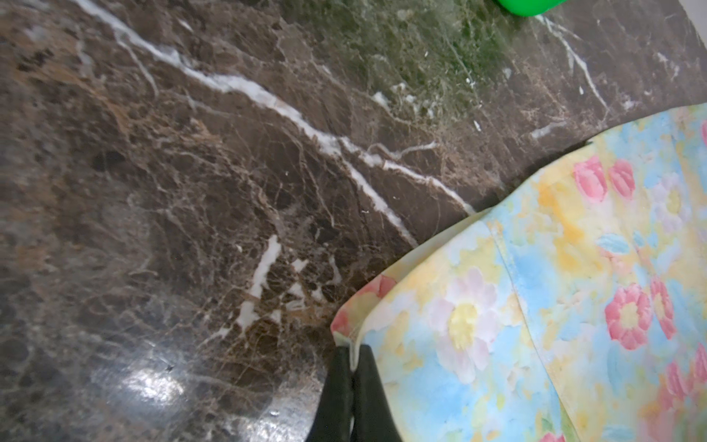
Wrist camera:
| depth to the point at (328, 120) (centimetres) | 12.6 |
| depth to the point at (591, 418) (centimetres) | 16.5 |
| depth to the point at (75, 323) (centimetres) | 8.8 |
